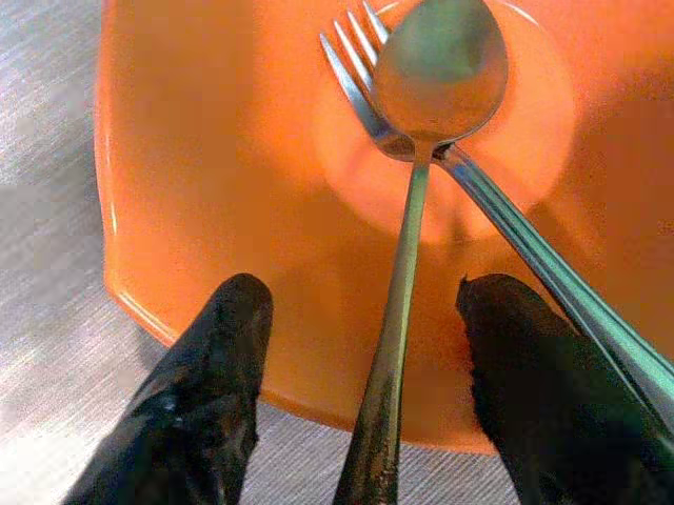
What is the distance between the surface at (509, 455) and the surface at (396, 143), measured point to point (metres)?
approximately 0.092 metres
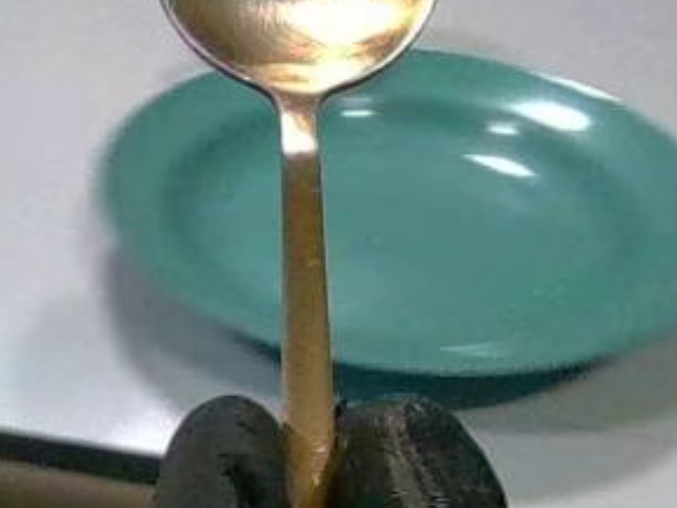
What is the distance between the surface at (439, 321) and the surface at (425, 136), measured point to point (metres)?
approximately 0.121 metres
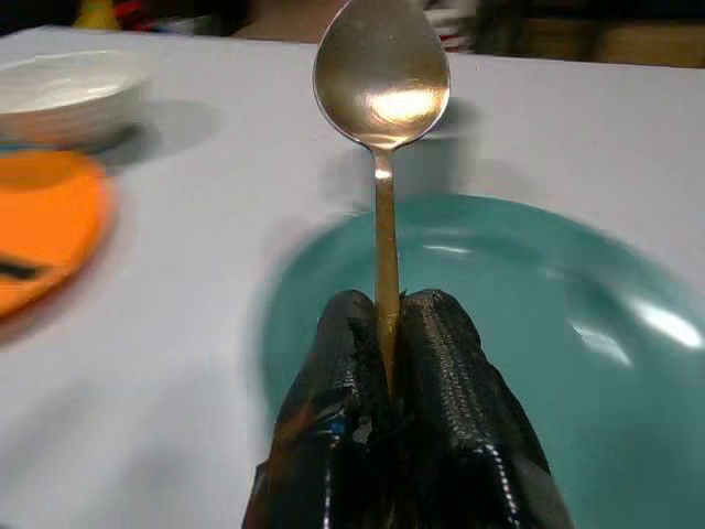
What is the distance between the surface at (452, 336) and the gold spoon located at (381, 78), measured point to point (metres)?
approximately 0.093 metres
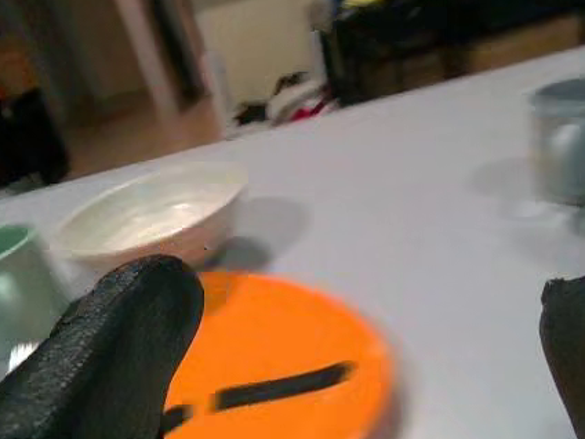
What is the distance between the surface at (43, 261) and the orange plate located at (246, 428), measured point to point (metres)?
approximately 0.224 metres
